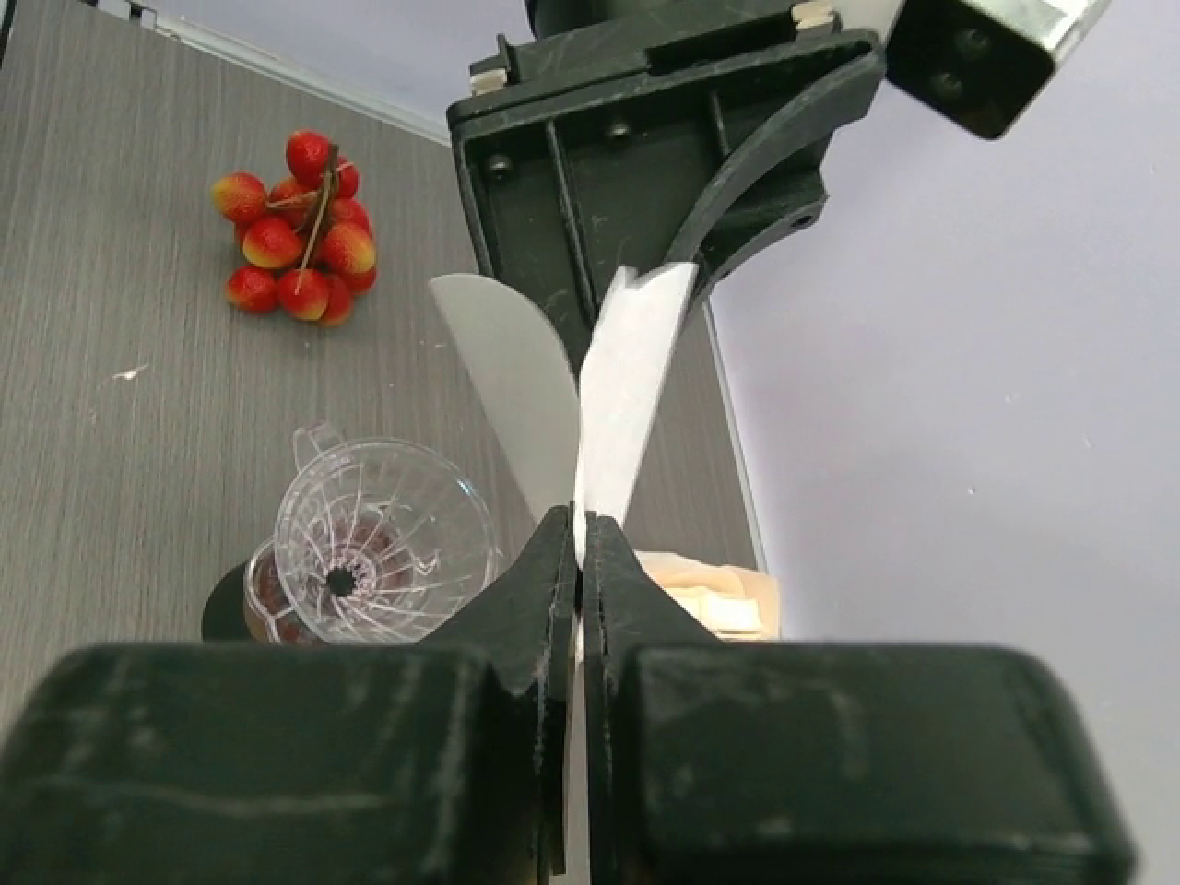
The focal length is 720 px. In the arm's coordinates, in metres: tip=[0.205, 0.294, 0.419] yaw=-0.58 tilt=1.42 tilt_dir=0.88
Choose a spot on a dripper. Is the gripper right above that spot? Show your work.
Dripper: at (371, 539)
Going straight down, the gripper lands at: (190, 732)
Gap right in the picture ≈ 0.040 m
Gap up in the picture ≈ 0.086 m
Picture right, in the arm's axes = (cos(yaw), sin(yaw)) = (cos(-0.58), sin(-0.58)) = (0.836, -0.548)
Picture up, in the arm's axes = (-sin(yaw), cos(yaw)) = (0.548, 0.836)
Move = gap right × picture right + gap up × picture up = 0.040 × (0.836, -0.548) + 0.086 × (0.548, 0.836) = (0.081, 0.050) m
New position = tip + move = (0.205, 0.294) + (0.081, 0.050) = (0.286, 0.344) m
Distance to move = √(0.081² + 0.050²) = 0.095 m
Lined up (within 0.02 m)? 0.095 ≥ 0.02, so no
